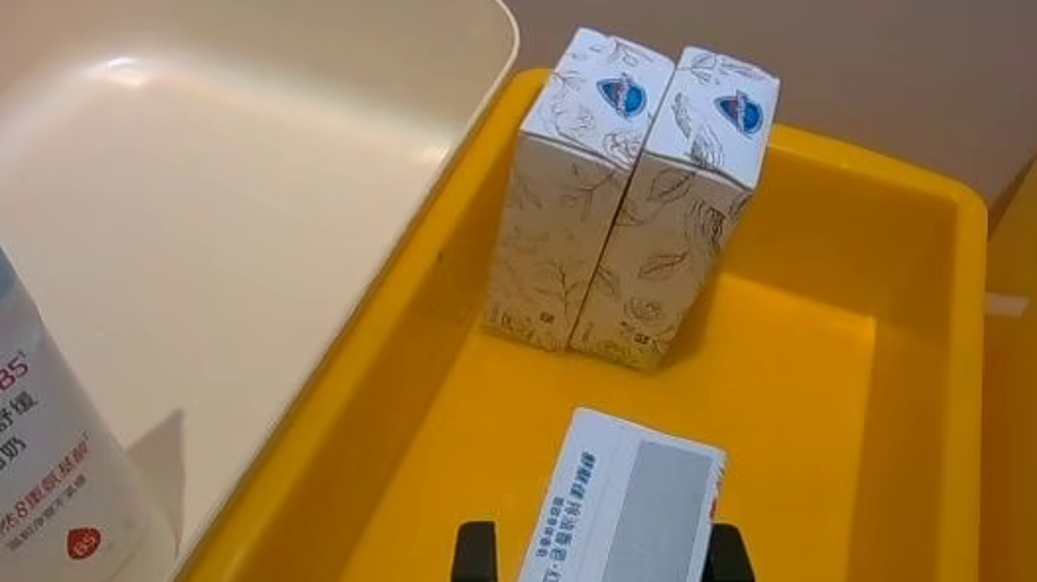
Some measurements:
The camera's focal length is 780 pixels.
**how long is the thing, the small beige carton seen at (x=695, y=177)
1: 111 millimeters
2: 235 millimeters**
1: 111 millimeters

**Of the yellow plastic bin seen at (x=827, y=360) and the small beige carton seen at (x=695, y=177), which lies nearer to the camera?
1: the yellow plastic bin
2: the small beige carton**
2: the small beige carton

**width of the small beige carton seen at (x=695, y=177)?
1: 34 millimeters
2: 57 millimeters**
1: 34 millimeters

